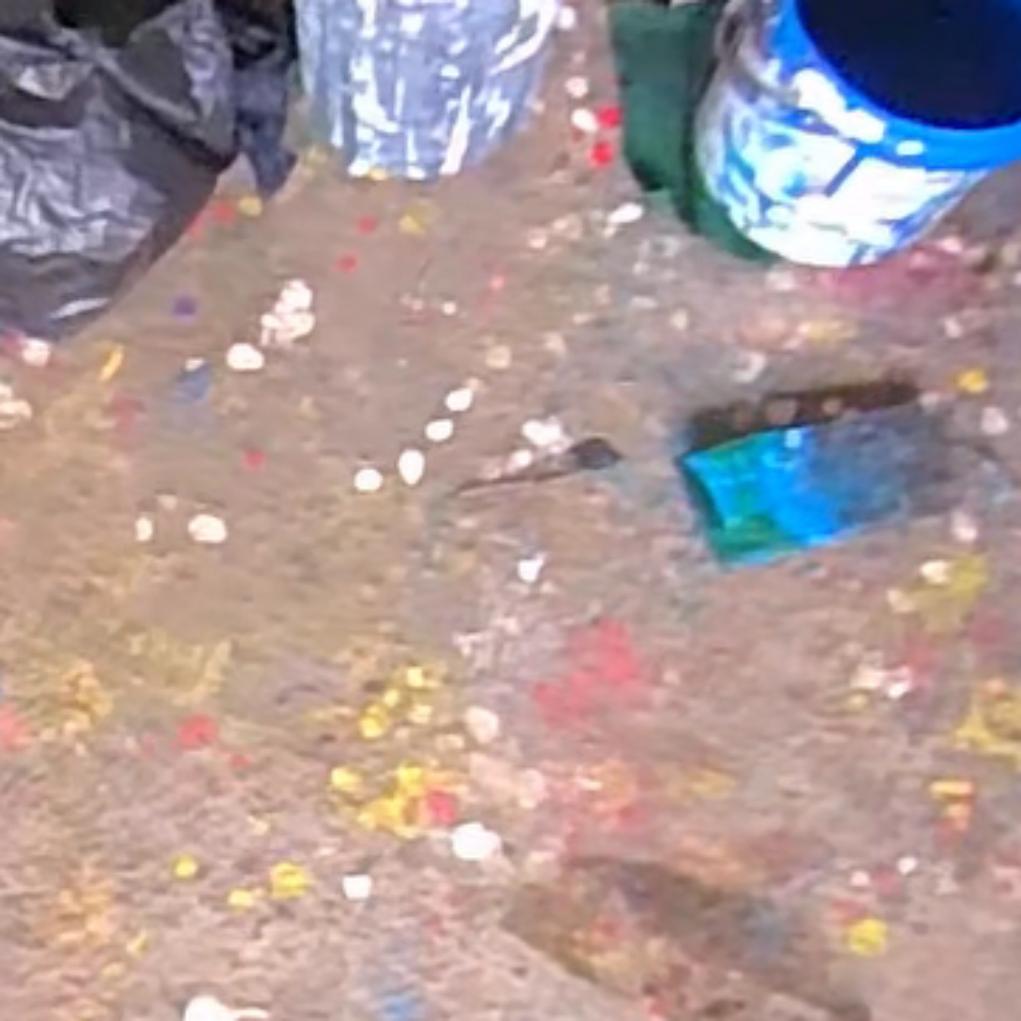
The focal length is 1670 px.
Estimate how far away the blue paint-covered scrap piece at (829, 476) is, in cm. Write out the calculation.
Endpoints: (694, 514), (939, 445)
Physical size ~ 10.1 cm
Size in the image = sqrt((939 - 694)**2 + (514 - 445)**2) = 255 px
Depth = focal length * physical size / size in the image = 1670 * 10.1 / 255 = 66.1 cm
